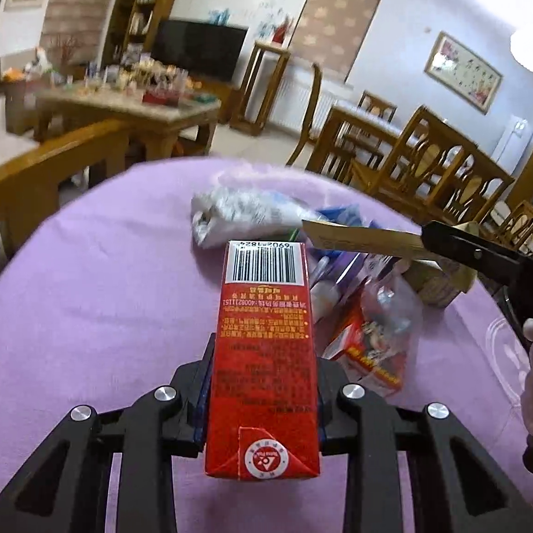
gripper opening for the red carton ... 3.2 centimeters.
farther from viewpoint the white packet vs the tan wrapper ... The white packet.
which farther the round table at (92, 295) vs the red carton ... The round table.
